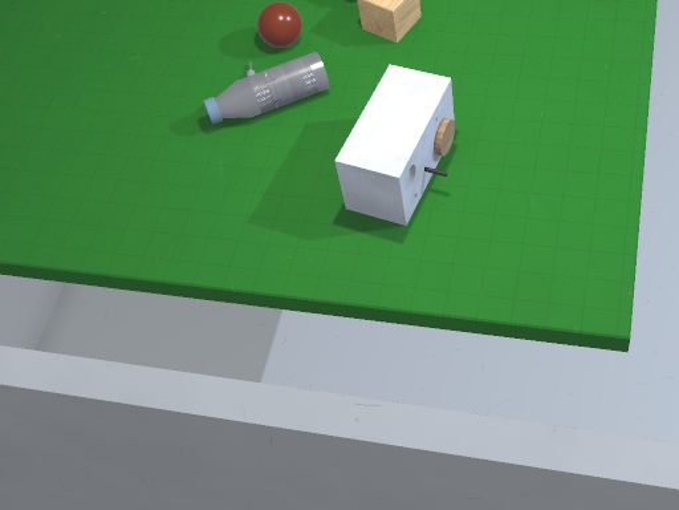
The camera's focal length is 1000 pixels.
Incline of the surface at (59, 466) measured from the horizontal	90°
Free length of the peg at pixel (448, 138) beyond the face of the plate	1 centimeter
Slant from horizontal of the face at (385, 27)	90°
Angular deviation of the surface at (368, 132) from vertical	90°
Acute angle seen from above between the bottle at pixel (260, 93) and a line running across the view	20°
